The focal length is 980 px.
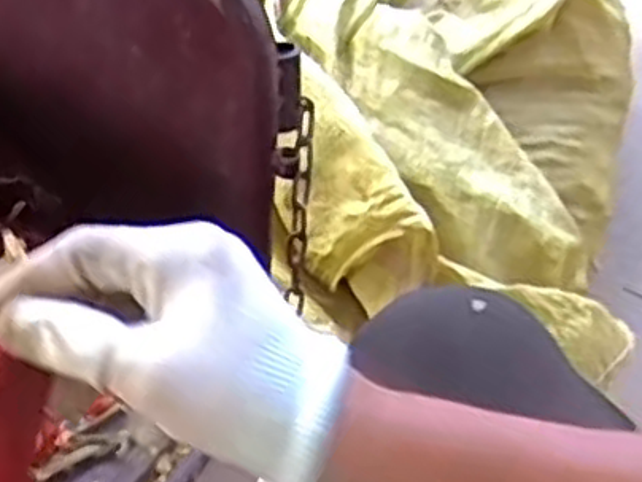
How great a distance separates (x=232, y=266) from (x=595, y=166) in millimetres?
811

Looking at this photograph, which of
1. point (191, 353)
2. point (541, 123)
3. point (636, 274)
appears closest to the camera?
point (191, 353)

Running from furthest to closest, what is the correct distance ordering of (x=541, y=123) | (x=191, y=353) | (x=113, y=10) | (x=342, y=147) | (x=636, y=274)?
(x=636, y=274)
(x=541, y=123)
(x=342, y=147)
(x=113, y=10)
(x=191, y=353)

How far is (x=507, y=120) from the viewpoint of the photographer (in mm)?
1047

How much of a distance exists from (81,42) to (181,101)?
0.225 feet

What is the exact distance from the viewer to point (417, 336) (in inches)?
18.34

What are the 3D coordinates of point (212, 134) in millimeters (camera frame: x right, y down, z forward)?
(-56, -54, 496)

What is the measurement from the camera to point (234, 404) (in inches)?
13.00

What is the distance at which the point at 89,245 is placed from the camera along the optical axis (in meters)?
0.340

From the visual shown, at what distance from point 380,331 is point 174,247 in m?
0.152

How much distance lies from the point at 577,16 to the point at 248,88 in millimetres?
667

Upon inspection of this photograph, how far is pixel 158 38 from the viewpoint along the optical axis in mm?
481

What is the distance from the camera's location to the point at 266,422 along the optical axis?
0.331 metres

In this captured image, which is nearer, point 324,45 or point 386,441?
point 386,441

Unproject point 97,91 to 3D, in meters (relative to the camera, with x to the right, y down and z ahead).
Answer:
(-0.124, -0.083, 0.530)

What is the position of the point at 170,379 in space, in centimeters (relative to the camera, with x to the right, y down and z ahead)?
(-5.1, 4.7, 32.8)

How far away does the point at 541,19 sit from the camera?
3.262ft

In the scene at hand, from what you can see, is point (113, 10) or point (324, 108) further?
point (324, 108)

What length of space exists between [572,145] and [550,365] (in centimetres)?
63.0

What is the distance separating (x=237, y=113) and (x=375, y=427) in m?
0.192

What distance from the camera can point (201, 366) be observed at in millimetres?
329

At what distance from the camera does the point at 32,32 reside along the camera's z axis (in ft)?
1.727

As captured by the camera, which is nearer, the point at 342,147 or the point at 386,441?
the point at 386,441
